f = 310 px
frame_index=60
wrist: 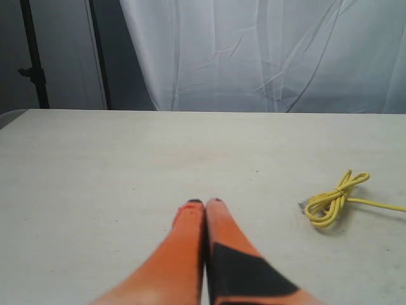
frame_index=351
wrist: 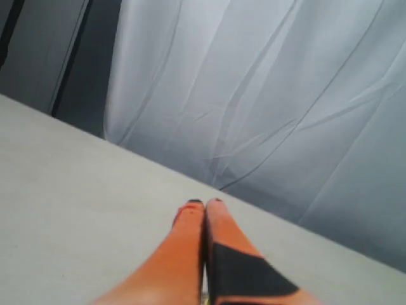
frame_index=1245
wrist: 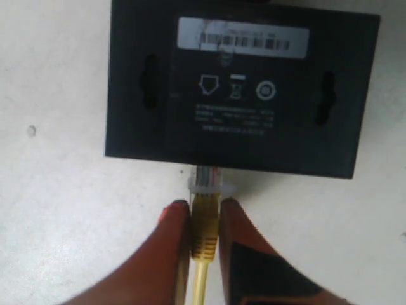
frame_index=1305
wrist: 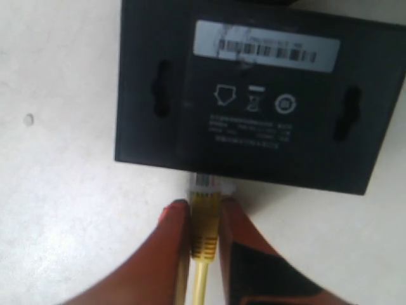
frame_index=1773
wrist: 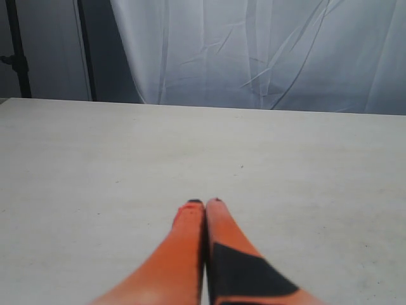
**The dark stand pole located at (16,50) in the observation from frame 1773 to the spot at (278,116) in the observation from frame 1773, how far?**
~573mm.

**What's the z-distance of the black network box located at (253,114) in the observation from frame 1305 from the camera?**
~93mm.

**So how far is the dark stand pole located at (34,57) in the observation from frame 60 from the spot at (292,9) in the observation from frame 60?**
~563mm.

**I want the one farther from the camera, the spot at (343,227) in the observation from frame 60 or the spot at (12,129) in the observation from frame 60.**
The spot at (12,129) in the observation from frame 60.

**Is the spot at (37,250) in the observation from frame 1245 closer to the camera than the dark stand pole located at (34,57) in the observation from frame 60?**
Yep.

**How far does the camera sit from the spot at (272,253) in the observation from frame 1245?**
~81mm.

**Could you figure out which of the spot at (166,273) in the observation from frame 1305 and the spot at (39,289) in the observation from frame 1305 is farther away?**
The spot at (39,289) in the observation from frame 1305.

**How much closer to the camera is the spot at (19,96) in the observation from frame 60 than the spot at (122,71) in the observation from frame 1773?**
138mm.

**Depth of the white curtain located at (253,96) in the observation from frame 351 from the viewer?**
~719mm.

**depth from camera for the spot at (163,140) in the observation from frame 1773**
~544mm.

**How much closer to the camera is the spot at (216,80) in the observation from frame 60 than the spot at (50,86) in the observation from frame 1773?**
211mm.

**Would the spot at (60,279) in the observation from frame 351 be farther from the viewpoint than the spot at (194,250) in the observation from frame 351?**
Yep.

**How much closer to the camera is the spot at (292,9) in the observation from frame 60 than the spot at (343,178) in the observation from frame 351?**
114mm.

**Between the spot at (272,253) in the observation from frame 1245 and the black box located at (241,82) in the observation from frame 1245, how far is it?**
~50mm.

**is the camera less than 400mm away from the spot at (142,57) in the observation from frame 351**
Nope.

